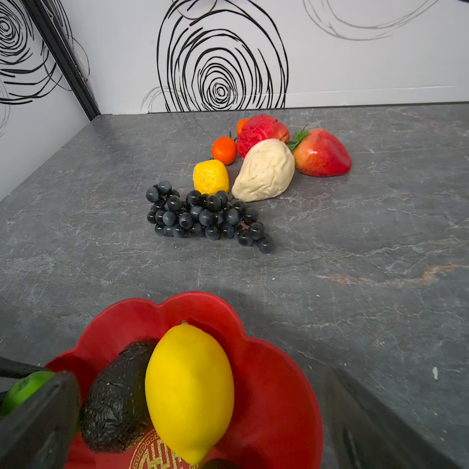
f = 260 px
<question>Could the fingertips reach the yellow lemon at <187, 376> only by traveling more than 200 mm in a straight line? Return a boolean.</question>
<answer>False</answer>
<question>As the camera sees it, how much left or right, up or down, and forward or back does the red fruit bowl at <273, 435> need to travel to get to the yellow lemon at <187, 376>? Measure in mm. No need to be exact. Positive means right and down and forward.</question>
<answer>-62, -41, -3</answer>
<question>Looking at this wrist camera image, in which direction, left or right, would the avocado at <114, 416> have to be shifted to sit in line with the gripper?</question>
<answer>right</answer>
